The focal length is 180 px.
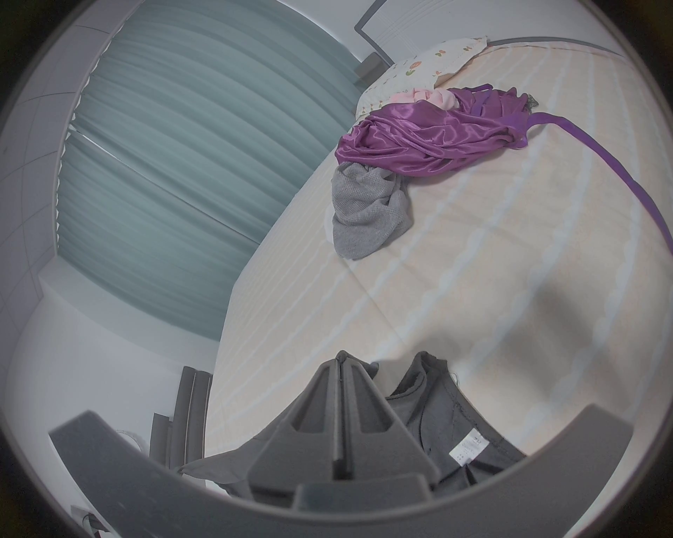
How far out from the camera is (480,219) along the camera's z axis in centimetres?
17.6

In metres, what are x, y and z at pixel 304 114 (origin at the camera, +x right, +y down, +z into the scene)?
(-0.237, -1.139, 1.078)

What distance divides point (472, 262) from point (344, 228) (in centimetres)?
21.3

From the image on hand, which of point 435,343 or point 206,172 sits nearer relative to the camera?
point 435,343

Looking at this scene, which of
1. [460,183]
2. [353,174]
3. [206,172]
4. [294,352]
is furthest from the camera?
[206,172]

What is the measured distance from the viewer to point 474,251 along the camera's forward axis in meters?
0.170

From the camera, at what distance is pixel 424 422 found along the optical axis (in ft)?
0.402

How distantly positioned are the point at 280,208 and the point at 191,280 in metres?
1.216

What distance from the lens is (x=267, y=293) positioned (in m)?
0.610

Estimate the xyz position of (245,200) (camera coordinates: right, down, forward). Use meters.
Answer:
(-0.733, -0.557, 1.328)

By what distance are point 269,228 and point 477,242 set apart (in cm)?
156.8

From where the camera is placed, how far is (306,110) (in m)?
1.065

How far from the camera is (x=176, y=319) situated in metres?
1.761

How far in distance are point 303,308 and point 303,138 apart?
1.349m

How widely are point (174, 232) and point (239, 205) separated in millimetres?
696

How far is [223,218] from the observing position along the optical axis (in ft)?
4.435

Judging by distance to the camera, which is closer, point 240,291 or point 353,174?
point 353,174

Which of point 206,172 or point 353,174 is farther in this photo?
point 206,172

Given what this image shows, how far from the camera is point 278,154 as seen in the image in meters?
1.203

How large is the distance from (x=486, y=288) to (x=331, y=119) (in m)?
1.545

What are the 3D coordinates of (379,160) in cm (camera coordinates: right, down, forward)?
(6.5, -16.3, 24.5)

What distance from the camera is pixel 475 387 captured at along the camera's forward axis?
4.55 inches

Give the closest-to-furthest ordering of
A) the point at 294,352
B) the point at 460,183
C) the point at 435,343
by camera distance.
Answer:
the point at 435,343, the point at 460,183, the point at 294,352
